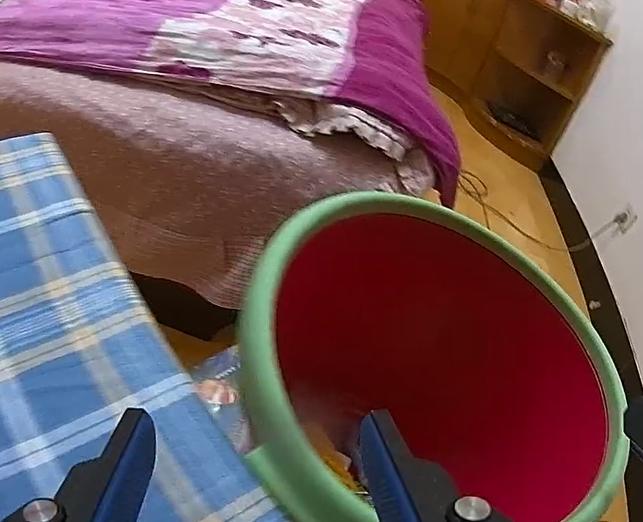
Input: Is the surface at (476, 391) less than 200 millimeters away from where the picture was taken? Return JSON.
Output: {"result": false}
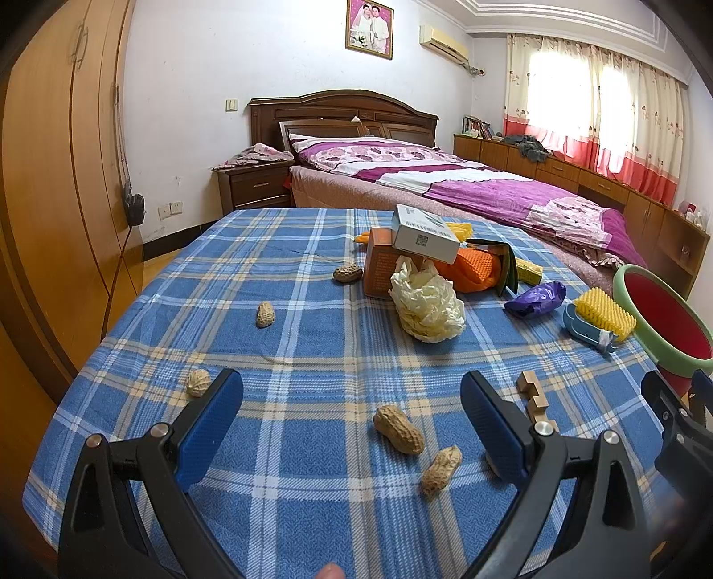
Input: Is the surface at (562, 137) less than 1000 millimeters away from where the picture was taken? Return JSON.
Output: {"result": false}
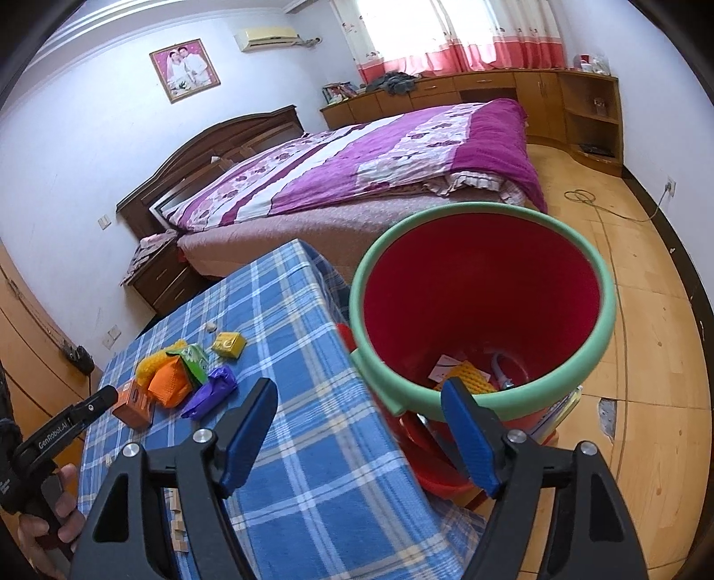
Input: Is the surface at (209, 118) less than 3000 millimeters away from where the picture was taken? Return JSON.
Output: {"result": true}
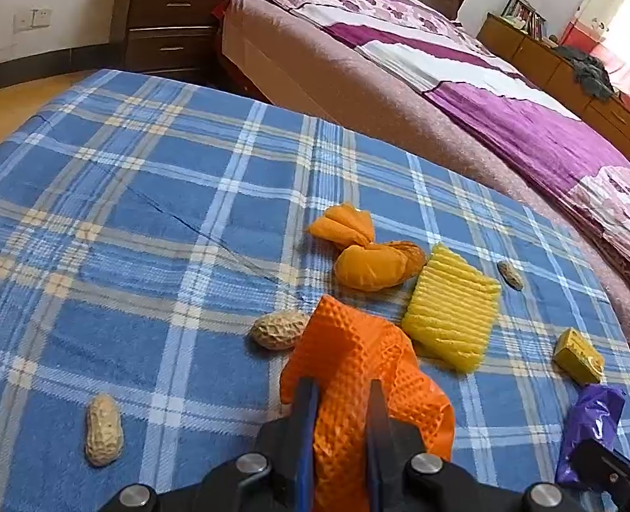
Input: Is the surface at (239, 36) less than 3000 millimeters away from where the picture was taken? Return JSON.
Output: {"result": true}
